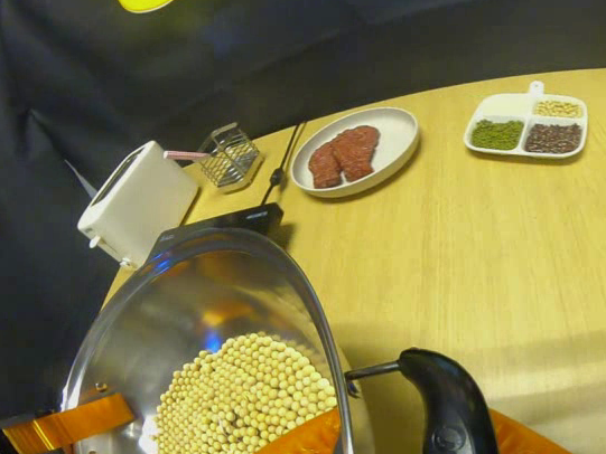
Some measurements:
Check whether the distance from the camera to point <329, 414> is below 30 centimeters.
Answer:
yes
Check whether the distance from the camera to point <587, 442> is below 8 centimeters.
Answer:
no
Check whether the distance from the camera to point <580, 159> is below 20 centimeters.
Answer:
no
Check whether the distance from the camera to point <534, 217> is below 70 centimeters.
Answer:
yes
